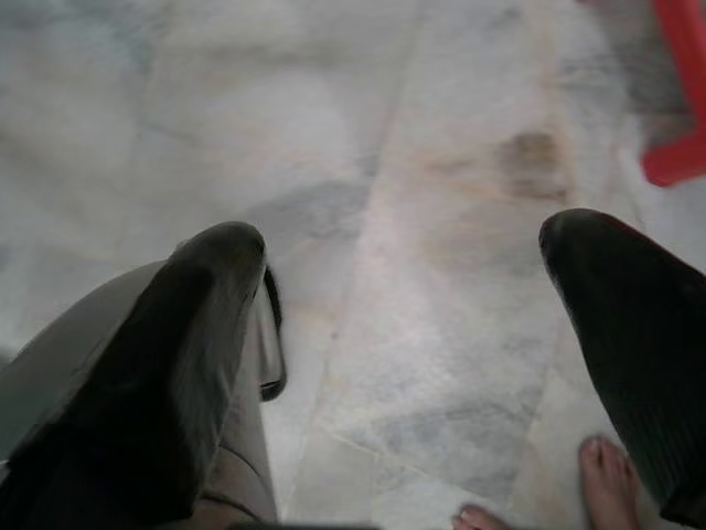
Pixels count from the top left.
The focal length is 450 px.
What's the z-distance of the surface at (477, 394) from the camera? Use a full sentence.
The surface at (477, 394) lies at roughly 24.4 in from the camera.
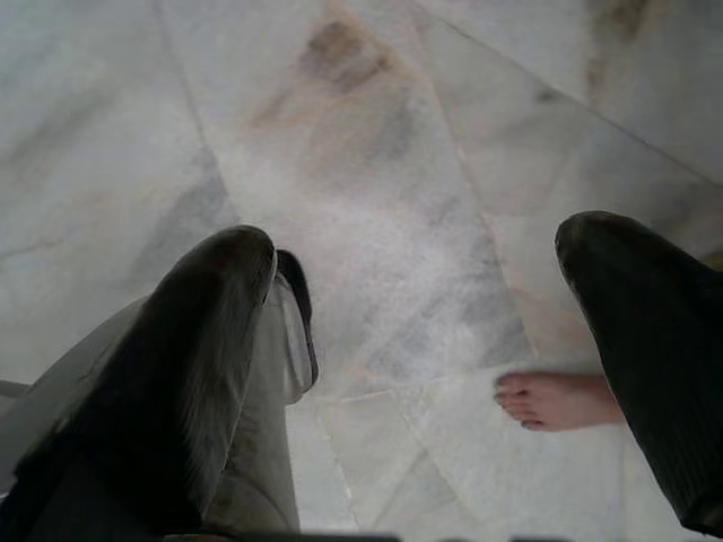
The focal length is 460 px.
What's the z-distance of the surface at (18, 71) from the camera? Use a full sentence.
The surface at (18, 71) lies at roughly 22.8 in from the camera.
